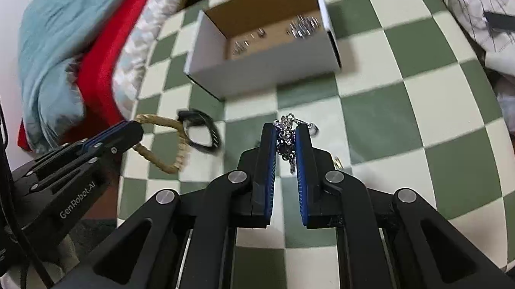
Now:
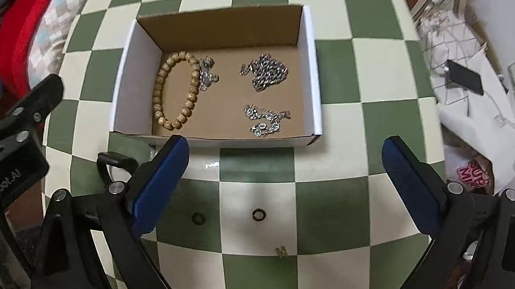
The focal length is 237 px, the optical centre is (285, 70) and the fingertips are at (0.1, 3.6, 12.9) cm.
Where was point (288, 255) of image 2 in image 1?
[343, 166]
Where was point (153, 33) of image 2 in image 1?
[217, 22]
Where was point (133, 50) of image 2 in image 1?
[203, 33]
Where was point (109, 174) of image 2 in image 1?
[187, 133]
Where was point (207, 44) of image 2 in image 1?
[258, 23]
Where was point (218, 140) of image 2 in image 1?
[269, 61]
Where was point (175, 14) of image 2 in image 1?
[230, 1]
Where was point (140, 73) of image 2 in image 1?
[210, 51]
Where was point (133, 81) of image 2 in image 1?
[204, 53]
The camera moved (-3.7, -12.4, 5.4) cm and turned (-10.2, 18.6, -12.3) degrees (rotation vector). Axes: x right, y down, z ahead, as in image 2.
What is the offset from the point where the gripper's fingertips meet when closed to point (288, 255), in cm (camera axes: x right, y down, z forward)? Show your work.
In image 1: (343, 166)
Lens distortion: too large to triangulate
Depth by eye ≈ 18.1 cm
Right of the camera ≈ 0.3 cm
Down from the camera ≈ 18.3 cm
Offset = (right, down, depth) - fingertips = (0.3, 18.3, 18.1) - (0.1, 3.6, 12.9) = (0.2, 14.7, 5.2) cm
Between the fingers? no
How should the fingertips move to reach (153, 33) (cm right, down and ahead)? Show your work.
In image 1: (217, 22)
Lens distortion: noticeable, but triangulation still works here
Without the rotation = (217, 22) rotated by (10.2, -18.6, 12.3) degrees = (134, -63)
Disparity in y = -63 - 33 = -96 px
Pixels from centre = -63 - 70 = -133 px
Depth = (focal length * move down - pixels from centre * move ahead) / disparity = (237 * (-12.4) - (-133) * 5.4) / (-96) = (-2938.8 - (-718.2)) / (-96) = -2220.6 / (-96) = 23.1 cm
Right of the camera ≈ -14.7 cm
Down from the camera ≈ -4.1 cm
Offset = (right, down, depth) - fingertips = (-14.7, -4.1, 23.1) - (0.1, 3.6, 12.9) = (-14.8, -7.7, 10.2) cm
Between the fingers? no
